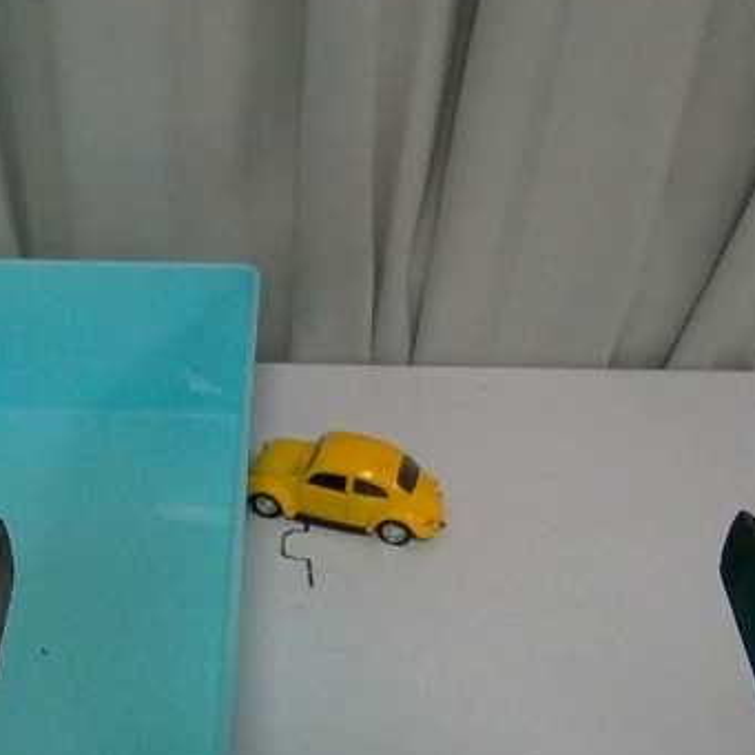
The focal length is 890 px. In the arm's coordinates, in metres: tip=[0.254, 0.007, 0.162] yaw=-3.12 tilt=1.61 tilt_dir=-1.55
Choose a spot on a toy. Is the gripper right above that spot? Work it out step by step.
Toy: pixel (348, 485)
Spot straight below the gripper: below the image
Gap right in the image ≈ 0.038 m
Gap up in the image ≈ 0.290 m
Image right, in the arm's axes = (cos(yaw), sin(yaw)) = (cos(-3.12), sin(-3.12)) = (-1.000, -0.022)
Image up, in the arm's axes = (-sin(yaw), cos(yaw)) = (0.022, -1.000)
Move = gap right * image right + gap up * image up = 0.038 * (-1.000, -0.022) + 0.290 * (0.022, -1.000) = (-0.032, -0.291) m
Goal = tip + move = (0.254, 0.007) + (-0.032, -0.291) = (0.222, -0.284) m
Distance to move = sqrt((-0.032)^2 + (-0.291)^2) = 0.293 m
Lined up (within 0.02 m)? 0.293 >= 0.02, so no
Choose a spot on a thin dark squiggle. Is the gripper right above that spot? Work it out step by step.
Thin dark squiggle: pixel (302, 559)
Spot straight below the gripper: below the image
Gap right in the image ≈ 0.016 m
Gap up in the image ≈ 0.271 m
Image right, in the arm's axes = (cos(yaw), sin(yaw)) = (cos(-3.12), sin(-3.12)) = (-1.000, -0.022)
Image up, in the arm's axes = (-sin(yaw), cos(yaw)) = (0.022, -1.000)
Move = gap right * image right + gap up * image up = 0.016 * (-1.000, -0.022) + 0.271 * (0.022, -1.000) = (-0.010, -0.271) m
Goal = tip + move = (0.254, 0.007) + (-0.010, -0.271) = (0.244, -0.264) m
Distance to move = sqrt((-0.010)^2 + (-0.271)^2) = 0.271 m
Lined up (within 0.02 m)? 0.271 >= 0.02, so no
